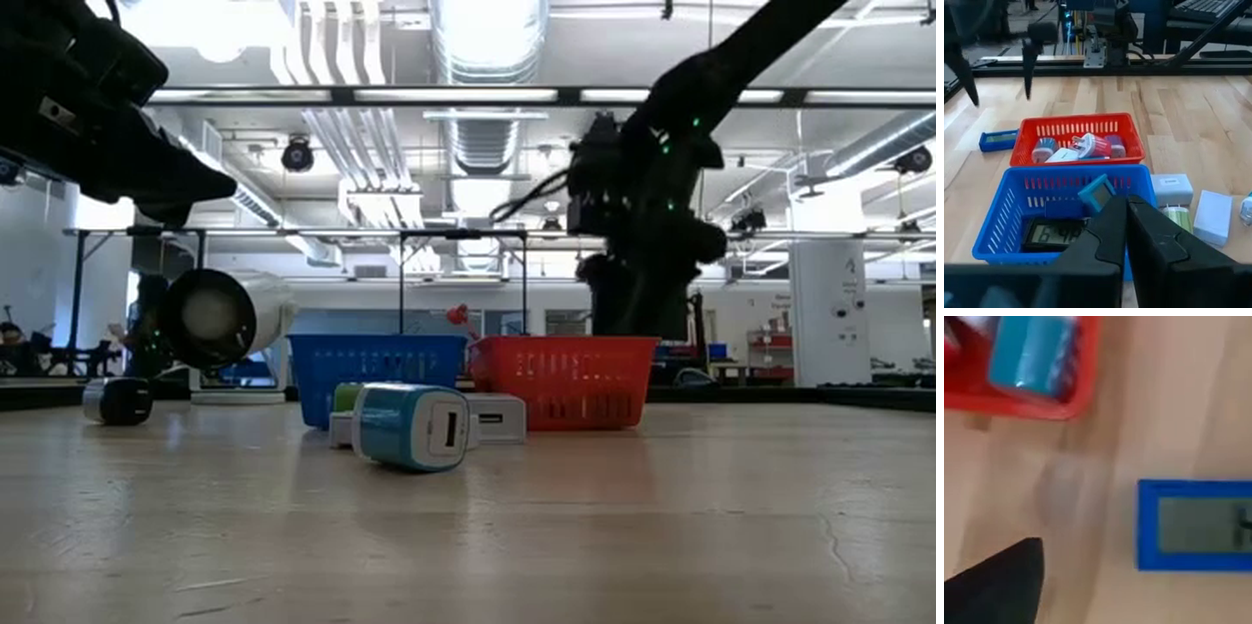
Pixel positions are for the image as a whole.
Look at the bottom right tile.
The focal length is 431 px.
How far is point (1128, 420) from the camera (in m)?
0.18
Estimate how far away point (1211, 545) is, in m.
0.17
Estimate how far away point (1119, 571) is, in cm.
18.0
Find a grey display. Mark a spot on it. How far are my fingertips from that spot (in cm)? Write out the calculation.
Where the fingertips would meet: at (1192, 559), depth ≈ 10.9 cm
Grey display: at (1219, 524), depth ≈ 16.7 cm
Forward = object depth − fingertip depth = 16.7 − 10.9 = 5.8 cm
Right of the fingertips ≈ 1.6 cm
Down from the fingertips ≈ -0.3 cm
Total distance = √(forward² + right² + down²) = √(5.8² + 1.6² + (-0.3)²) = 6.0 cm
